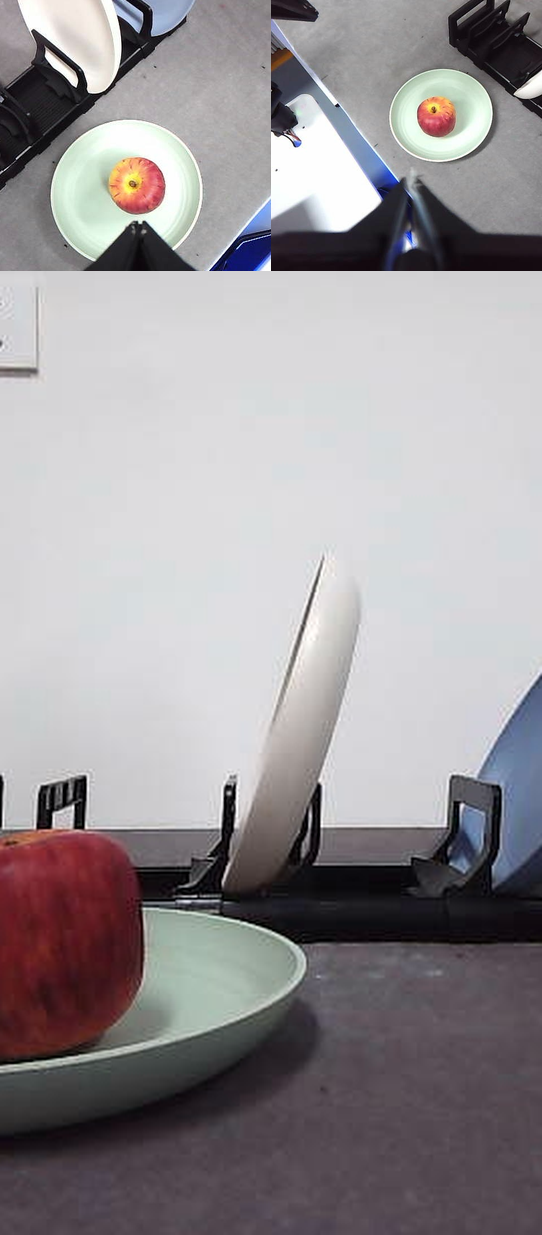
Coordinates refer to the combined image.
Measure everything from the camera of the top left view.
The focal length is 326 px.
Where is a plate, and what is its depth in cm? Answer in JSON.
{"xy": [91, 202], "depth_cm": 45.1}
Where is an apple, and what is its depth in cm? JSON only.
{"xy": [136, 185], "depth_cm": 37.9}
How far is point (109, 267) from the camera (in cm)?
9.2
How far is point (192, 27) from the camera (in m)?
0.534
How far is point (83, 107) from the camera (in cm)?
48.6
